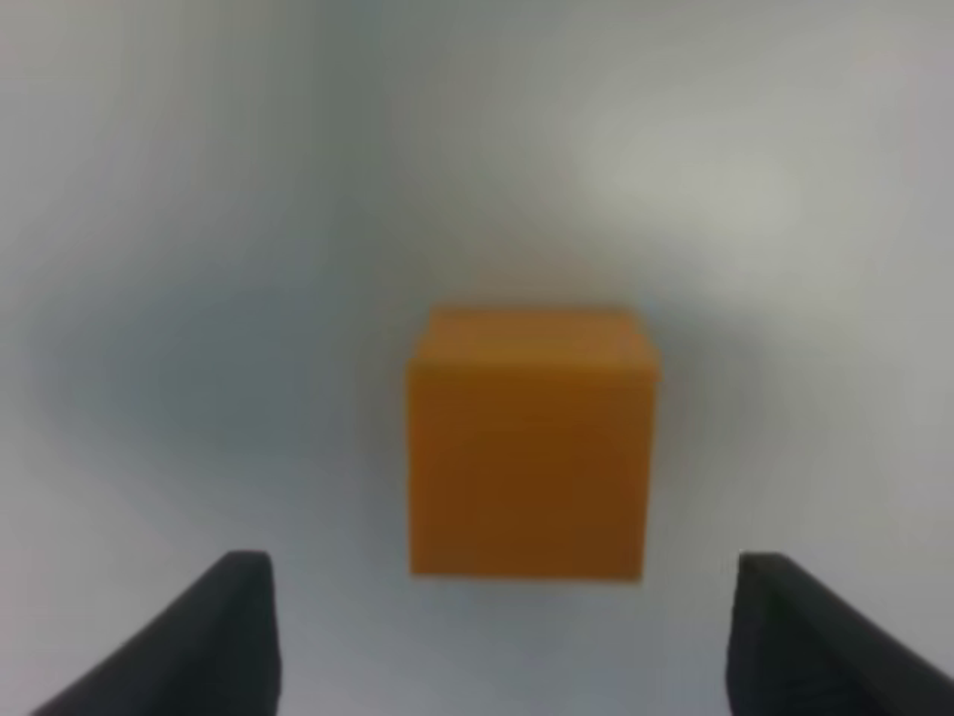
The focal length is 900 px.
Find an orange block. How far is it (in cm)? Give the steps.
Location: (531, 402)
Opposite edges: (408, 442), (649, 445)
Apparent size = sqrt((649 - 408)^2 + (445 - 442)^2) = 241 px
Physical size ≈ 3.8 cm
Depth = focal length * physical size / apparent size = 900 * 3.8 / 241 = 14.2 cm
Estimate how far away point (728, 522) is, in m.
0.185
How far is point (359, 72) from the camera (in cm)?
15.9
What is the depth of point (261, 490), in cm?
18.4
